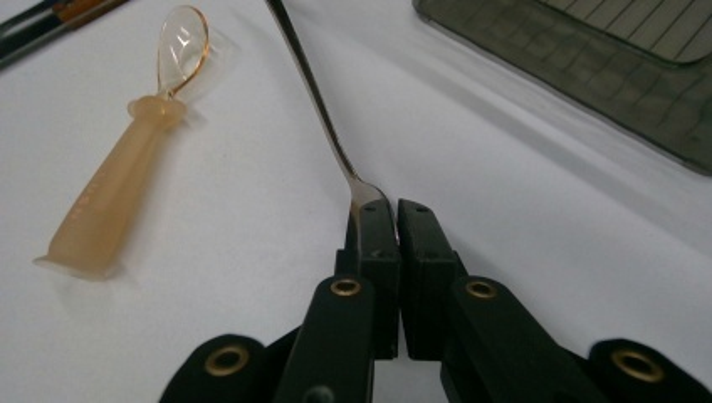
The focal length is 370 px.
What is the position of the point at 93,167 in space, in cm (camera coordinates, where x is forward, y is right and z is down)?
(15.4, -11.2, -1.5)

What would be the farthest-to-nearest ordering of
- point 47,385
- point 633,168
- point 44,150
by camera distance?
1. point 44,150
2. point 633,168
3. point 47,385

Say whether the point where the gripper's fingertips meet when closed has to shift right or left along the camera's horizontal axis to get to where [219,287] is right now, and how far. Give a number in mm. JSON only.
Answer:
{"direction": "left", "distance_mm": 56}

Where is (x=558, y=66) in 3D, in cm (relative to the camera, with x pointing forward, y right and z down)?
(15.5, 8.7, -5.8)

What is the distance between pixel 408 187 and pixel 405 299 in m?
0.065

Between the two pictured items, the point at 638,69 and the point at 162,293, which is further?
the point at 638,69

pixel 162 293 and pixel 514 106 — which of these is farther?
pixel 514 106

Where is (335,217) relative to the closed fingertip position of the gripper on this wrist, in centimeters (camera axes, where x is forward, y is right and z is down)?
(2.1, -1.6, -0.1)

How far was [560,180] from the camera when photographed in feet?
0.454

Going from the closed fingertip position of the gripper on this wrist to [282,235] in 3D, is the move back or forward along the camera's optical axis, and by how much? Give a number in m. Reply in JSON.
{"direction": "forward", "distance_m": 0.019}

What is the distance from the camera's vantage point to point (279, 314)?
0.119 m

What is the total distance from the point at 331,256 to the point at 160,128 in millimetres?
97

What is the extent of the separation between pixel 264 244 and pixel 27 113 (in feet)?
0.468

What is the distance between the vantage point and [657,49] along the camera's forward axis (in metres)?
0.158

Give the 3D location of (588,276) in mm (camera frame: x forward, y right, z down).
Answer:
(122, 78, 25)

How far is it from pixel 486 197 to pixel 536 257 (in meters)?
0.028

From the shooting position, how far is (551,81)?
15.3cm

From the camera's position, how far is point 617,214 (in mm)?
131

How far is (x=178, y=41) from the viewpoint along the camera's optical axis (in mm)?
188

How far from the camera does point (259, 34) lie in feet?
0.608

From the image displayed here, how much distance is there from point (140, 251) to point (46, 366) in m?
0.044

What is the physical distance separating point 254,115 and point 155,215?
0.058 m

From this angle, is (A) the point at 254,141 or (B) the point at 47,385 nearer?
(B) the point at 47,385

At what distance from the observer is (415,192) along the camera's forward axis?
14.0 cm

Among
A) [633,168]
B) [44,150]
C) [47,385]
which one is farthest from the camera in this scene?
[44,150]

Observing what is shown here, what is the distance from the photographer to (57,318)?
0.407 ft

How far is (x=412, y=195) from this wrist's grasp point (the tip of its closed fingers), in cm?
3.1
